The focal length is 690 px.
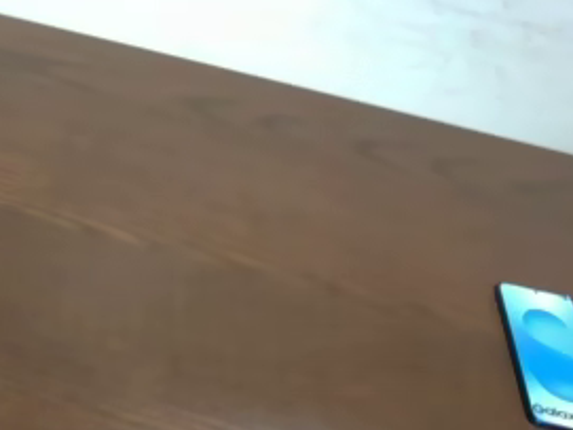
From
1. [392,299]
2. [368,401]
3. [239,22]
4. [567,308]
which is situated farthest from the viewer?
[239,22]

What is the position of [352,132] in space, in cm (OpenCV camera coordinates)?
(7.2, -9.6, 83.3)

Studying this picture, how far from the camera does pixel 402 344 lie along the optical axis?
1.973 ft

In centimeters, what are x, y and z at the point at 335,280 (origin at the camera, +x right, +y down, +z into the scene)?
(4.1, 5.9, 63.5)

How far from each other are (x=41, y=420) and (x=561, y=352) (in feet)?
1.47

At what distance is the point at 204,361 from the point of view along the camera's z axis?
52.2 centimetres

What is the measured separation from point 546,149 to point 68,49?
604 millimetres

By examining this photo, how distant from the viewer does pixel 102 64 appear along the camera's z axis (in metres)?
0.79

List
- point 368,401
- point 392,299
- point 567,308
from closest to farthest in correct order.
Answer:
point 368,401 < point 392,299 < point 567,308

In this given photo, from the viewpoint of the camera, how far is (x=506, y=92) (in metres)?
0.88

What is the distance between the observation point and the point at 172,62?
84.0cm

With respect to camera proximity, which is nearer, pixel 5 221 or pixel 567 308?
pixel 5 221

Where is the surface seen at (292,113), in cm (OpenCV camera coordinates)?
(0.4, -11.9, 83.0)

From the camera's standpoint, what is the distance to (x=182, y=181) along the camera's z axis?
2.219 feet

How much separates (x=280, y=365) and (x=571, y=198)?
474 millimetres

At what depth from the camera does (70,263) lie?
0.55 m

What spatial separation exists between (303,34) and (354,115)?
11.4 cm

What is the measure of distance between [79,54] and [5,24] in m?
0.10

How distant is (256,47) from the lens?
0.85m

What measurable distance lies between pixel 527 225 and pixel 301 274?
0.29 metres

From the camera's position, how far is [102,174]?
25.57 inches

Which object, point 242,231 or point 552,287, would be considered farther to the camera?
point 552,287

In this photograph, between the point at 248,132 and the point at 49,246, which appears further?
the point at 248,132
